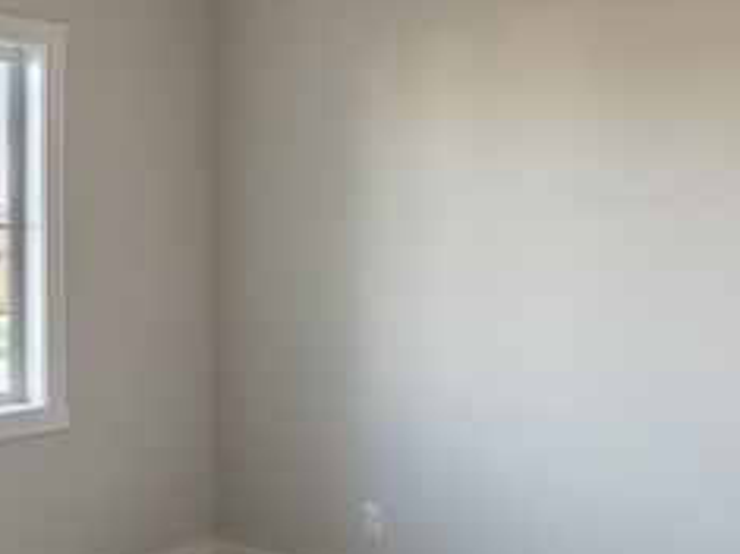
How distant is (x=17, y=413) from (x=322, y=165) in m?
1.46

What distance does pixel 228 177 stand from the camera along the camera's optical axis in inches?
165

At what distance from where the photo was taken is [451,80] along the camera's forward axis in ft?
11.9

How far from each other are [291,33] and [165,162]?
2.28 ft

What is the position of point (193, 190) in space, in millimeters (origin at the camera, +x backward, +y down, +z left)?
(-4145, -353, 727)

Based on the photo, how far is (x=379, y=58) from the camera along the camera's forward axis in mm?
3787

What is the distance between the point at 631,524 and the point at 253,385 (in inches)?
59.6

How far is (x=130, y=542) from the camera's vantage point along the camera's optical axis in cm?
387

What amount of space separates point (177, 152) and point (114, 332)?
0.78 metres

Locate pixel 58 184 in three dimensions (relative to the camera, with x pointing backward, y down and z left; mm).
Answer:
(-3565, -336, 1122)

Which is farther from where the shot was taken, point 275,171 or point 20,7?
point 275,171

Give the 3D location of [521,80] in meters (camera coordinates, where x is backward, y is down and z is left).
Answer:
(-3.50, -0.63, -0.45)

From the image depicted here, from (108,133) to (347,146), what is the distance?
0.89m

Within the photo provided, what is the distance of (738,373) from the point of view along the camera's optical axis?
3155 millimetres

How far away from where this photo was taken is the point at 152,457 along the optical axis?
3.97 meters

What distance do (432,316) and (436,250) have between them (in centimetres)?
23

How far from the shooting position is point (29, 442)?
348 centimetres

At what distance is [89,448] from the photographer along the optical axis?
3.70 m

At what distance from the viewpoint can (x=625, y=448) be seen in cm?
333
